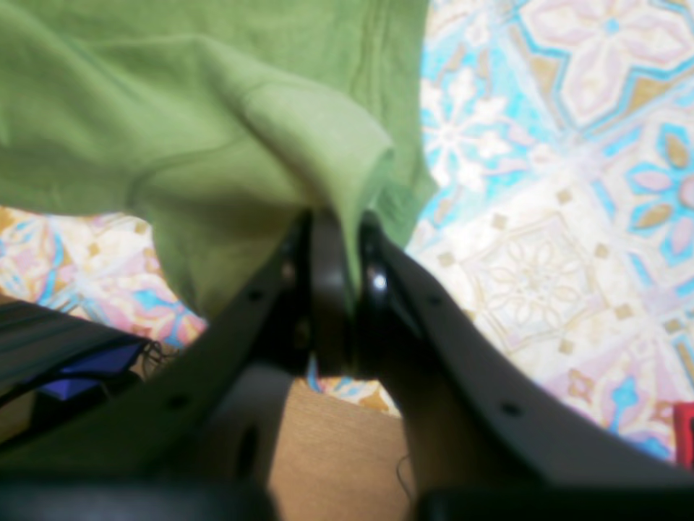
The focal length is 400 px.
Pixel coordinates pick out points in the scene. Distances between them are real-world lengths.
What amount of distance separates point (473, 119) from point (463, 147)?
0.015 m

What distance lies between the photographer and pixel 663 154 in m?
0.197

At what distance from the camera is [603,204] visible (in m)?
0.202

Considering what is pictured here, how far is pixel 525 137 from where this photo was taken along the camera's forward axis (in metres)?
0.203

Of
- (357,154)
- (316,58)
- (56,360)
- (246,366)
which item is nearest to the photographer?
(246,366)

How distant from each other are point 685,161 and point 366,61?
0.543 feet

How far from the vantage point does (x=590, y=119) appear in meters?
0.199

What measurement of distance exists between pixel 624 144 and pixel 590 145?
1.6 cm

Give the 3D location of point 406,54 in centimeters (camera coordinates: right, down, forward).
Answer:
(3.1, -10.7, 20.6)

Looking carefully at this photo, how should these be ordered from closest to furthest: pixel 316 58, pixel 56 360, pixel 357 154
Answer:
pixel 357 154
pixel 316 58
pixel 56 360

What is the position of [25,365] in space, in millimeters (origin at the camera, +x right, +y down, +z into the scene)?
(-322, 105, 388)

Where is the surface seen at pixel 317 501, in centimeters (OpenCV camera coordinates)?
(-8.2, 67.4, 110.0)

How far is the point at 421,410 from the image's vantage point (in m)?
0.078

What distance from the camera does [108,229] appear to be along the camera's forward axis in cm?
23.1

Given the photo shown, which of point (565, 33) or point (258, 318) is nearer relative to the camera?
point (258, 318)

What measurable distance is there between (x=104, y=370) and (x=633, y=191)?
56.5 centimetres

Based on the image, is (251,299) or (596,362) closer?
(251,299)

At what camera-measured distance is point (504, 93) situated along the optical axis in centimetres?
20.2

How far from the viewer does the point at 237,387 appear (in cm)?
6.3

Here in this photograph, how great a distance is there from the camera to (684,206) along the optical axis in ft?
0.650

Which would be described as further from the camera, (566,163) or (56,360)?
(56,360)

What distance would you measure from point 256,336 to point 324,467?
1.159 metres

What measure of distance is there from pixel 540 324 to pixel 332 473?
104.9cm
